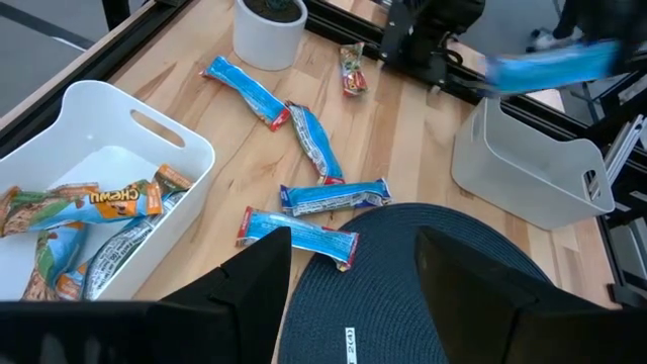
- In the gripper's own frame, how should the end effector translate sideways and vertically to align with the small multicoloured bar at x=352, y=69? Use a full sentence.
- The alignment correction needed for the small multicoloured bar at x=352, y=69 in the gripper's own frame is 29 mm to the right and 52 mm up.
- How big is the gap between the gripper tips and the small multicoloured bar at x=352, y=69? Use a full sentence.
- Distance from the claw tips to the small multicoloured bar at x=352, y=69 is estimated at 439 mm.
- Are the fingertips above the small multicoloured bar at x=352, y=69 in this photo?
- No.
